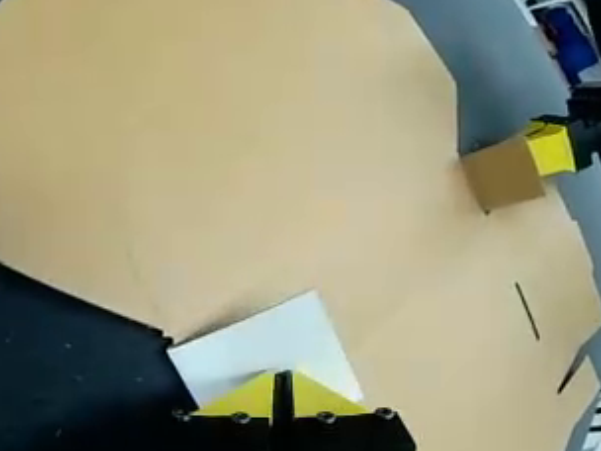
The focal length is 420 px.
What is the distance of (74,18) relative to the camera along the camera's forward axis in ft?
0.381

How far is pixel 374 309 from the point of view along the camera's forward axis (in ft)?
0.514

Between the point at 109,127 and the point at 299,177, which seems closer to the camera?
the point at 109,127

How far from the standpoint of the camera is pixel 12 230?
0.090 m

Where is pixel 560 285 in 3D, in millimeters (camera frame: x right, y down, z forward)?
(189, 44, 259)

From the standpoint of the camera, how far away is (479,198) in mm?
228

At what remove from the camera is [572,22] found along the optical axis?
305.6 cm

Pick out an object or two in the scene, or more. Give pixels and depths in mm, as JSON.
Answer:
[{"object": "box", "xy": [505, 175], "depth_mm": 212}]

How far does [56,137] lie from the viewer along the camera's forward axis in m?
0.104

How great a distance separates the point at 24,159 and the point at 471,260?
203 millimetres

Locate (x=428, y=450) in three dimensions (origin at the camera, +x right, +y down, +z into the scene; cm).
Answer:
(5.4, 9.5, 15.3)

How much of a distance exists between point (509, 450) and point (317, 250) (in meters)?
0.164

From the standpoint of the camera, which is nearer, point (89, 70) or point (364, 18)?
point (89, 70)

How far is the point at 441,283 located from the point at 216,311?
0.368 ft

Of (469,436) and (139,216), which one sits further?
(469,436)

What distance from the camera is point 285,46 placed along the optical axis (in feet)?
0.562

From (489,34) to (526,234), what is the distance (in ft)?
0.738

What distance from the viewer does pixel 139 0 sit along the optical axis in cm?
13.4
